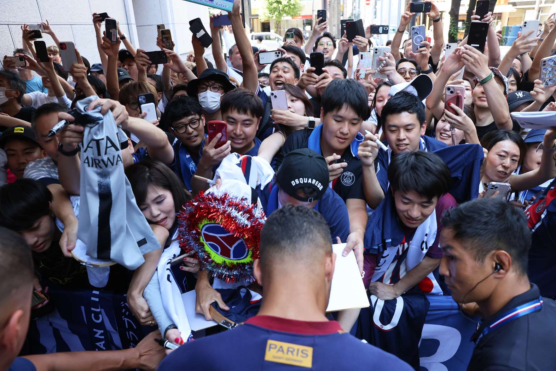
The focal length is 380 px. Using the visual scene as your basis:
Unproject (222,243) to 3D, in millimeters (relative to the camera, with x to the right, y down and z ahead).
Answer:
(-280, 293, 1908)

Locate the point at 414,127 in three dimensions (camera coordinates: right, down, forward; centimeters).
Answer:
(105, -44, 288)

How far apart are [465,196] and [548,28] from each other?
4.82 meters

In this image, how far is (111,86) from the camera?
180 inches

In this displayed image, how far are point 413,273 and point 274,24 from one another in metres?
39.3

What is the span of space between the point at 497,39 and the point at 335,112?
12.9 feet

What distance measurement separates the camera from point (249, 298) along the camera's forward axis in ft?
7.02

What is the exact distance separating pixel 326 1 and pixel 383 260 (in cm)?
2623

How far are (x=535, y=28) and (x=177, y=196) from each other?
497 cm

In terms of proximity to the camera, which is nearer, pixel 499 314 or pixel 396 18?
pixel 499 314

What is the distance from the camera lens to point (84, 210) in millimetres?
1849

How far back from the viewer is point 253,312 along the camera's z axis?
2101mm

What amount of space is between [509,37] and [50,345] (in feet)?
47.5

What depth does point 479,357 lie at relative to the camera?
1.49m

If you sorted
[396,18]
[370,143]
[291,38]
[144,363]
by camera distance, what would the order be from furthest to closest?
1. [396,18]
2. [291,38]
3. [370,143]
4. [144,363]

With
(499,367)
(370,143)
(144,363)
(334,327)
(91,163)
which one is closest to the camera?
(334,327)

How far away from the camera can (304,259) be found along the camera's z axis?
1.28 meters

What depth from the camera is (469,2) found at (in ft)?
38.7

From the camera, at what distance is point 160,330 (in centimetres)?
201

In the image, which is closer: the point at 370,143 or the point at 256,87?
the point at 370,143

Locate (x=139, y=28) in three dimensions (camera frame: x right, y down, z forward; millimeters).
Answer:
(-4687, -5312, 12812)

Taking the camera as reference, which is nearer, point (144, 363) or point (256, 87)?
point (144, 363)

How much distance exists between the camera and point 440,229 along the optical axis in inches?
97.7
